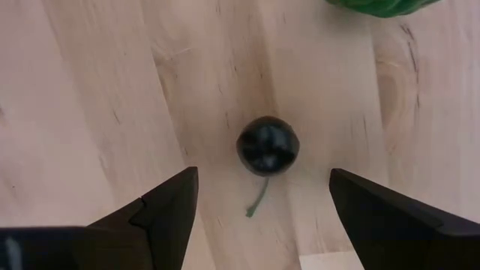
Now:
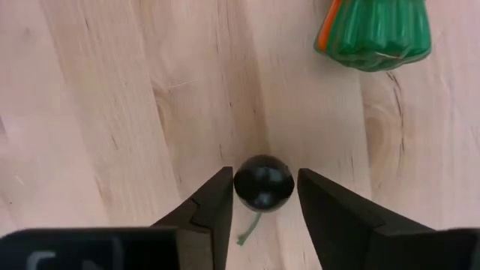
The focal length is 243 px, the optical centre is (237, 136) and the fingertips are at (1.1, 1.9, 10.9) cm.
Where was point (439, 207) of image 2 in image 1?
[458, 166]
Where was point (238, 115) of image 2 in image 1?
[243, 80]
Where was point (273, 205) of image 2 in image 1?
[278, 168]
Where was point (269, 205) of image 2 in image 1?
[275, 168]
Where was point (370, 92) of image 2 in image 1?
[382, 48]
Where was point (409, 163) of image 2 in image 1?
[425, 121]
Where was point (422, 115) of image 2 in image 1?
[439, 69]
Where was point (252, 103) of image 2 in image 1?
[258, 66]
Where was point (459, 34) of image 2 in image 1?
out of view
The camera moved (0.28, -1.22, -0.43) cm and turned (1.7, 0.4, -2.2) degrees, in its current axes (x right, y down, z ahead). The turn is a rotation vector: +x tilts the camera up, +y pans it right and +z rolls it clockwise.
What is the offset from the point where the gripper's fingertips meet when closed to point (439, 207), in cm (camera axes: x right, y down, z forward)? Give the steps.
In image 1: (458, 166)
Lens distortion: small
Without the rotation = (458, 166) rotated by (-1.7, -0.4, 2.2) degrees = (454, 182)
Parallax in y = 182 - 207 = -25 px
Pixels from centre = 182 - 136 = 46 px
Depth = (focal length · move down - pixels from centre · move ahead) / parallax = (243 · (-1.22) - 46 · (-0.43)) / (-25) = (-296.46 - (-19.78)) / (-25) = -276.68 / (-25) = 11.1 cm
Right of the camera ≈ 9.4 cm
Down from the camera ≈ 3.2 cm
Offset = (right, down, depth) - fingertips = (9.4, 3.2, 11.1) - (1.1, 1.9, 10.9) = (8.3, 1.3, 0.2) cm
Between the fingers? no
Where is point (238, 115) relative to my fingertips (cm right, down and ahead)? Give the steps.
In image 1: (243, 80)
Lens distortion: small
Without the rotation = (243, 80) rotated by (-1.7, -0.4, 2.2) degrees = (243, 88)
Parallax in y = 88 - 115 = -27 px
Pixels from centre = 88 - 136 = -48 px
Depth = (focal length · move down - pixels from centre · move ahead) / parallax = (243 · (-1.22) - (-48) · (-0.43)) / (-27) = (-296.46 - 20.64) / (-27) = -317.1 / (-27) = 11.7 cm
Right of the camera = (x - centre x) · depth / focal length = (238 - 237) · 11.7 / 243 = 0.0 cm
Down from the camera = (y - centre y) · depth / focal length = (115 - 136) · 11.7 / 243 = -1.0 cm
Offset = (right, down, depth) - fingertips = (0.0, -1.0, 11.7) - (1.1, 1.9, 10.9) = (-1.1, -2.9, 0.8) cm
Between the fingers? no
